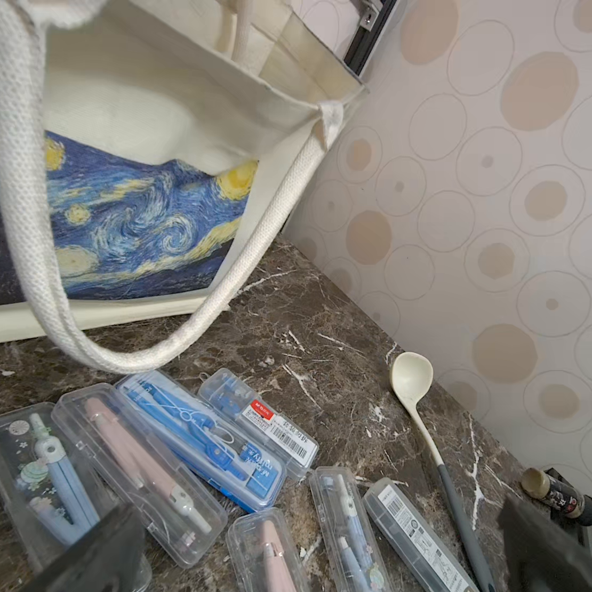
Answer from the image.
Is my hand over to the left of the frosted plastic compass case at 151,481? nope
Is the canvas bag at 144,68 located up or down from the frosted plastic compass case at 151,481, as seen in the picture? up
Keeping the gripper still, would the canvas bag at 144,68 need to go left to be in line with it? nope
